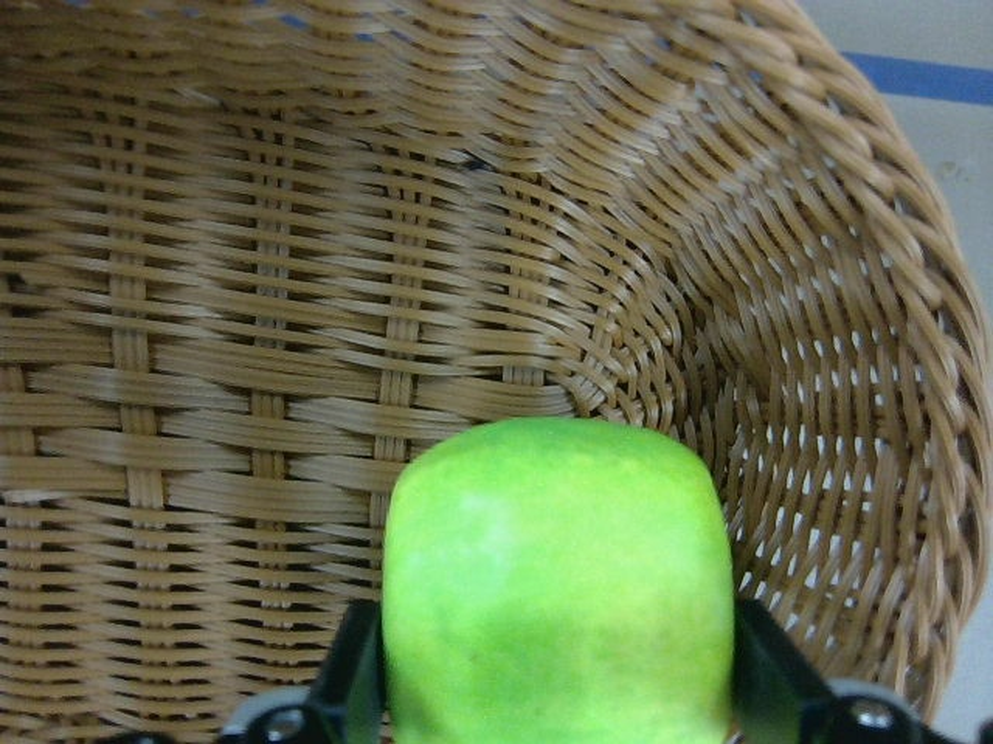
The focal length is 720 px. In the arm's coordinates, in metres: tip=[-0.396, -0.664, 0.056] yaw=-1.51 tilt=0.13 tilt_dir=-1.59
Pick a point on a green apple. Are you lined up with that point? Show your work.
Green apple: pixel (560, 589)
Going straight down, the gripper lands at: (554, 636)
Gap right in the picture: about -0.004 m
Gap up in the picture: about 0.022 m
Picture right, in the arm's axes = (cos(yaw), sin(yaw)) = (cos(-1.51), sin(-1.51)) = (0.061, -0.998)
Picture up, in the arm's axes = (-sin(yaw), cos(yaw)) = (0.998, 0.061)
Move = gap right * picture right + gap up * picture up = -0.004 * (0.061, -0.998) + 0.022 * (0.998, 0.061) = (0.022, 0.005) m
New position = tip + move = (-0.396, -0.664) + (0.022, 0.005) = (-0.374, -0.659) m
Distance to move = sqrt(0.022^2 + 0.005^2) = 0.023 m
Lined up (within 0.02 m)? 0.023 >= 0.02, so no
